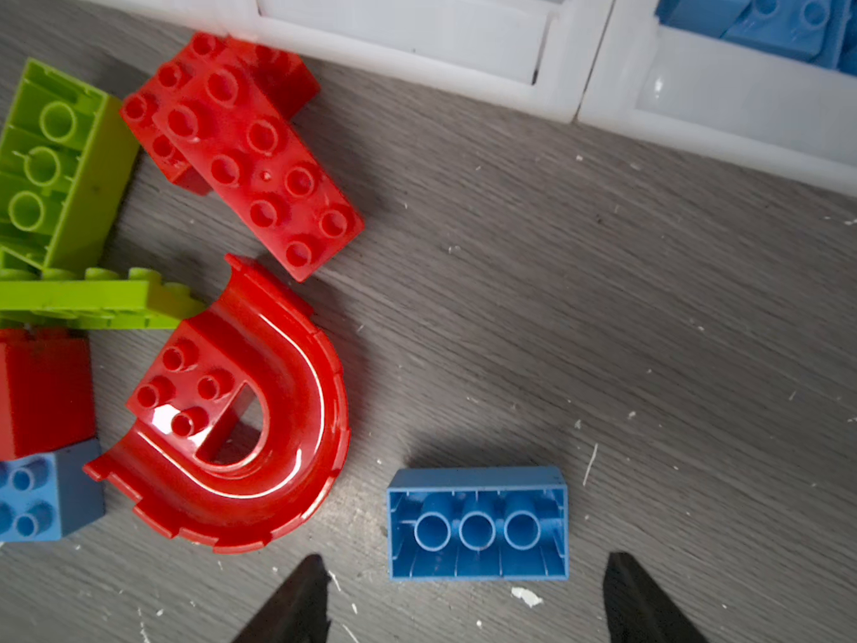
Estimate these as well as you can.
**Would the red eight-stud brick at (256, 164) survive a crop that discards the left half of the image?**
no

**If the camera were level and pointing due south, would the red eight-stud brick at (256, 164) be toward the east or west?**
east

